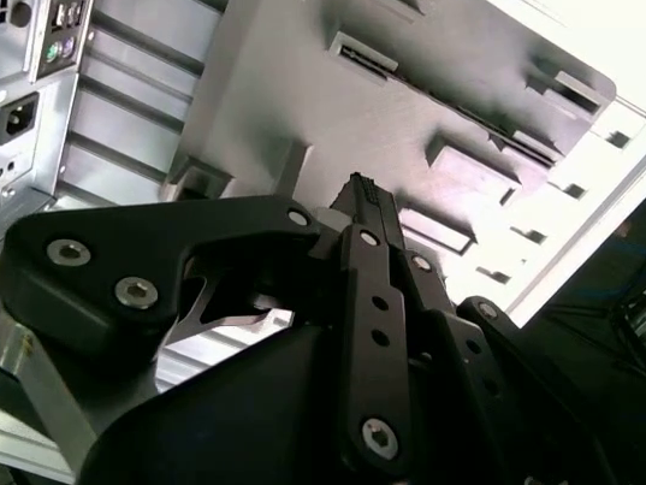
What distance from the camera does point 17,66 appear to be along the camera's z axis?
0.217 metres

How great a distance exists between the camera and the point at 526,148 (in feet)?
0.859

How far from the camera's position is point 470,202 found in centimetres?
30.7

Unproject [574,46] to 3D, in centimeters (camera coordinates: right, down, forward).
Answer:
(13.9, -10.9, 25.8)

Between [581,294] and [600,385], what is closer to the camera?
[581,294]

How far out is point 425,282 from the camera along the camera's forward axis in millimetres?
122

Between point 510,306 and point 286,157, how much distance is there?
0.204 meters

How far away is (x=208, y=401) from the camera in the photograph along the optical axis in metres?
0.068

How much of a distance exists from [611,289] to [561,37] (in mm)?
1203

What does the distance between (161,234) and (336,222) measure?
0.058 metres

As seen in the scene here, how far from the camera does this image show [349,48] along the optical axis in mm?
242

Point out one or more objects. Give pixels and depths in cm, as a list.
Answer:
- holder plate (308, 84): 27.5 cm

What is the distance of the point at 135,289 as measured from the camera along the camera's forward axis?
77 millimetres

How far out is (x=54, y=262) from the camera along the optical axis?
0.074m

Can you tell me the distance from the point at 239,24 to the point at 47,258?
22.3 cm

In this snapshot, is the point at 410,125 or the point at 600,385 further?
the point at 600,385

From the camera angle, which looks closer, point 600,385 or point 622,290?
point 622,290

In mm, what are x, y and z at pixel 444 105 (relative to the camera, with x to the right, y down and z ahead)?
(69, -77, 267)
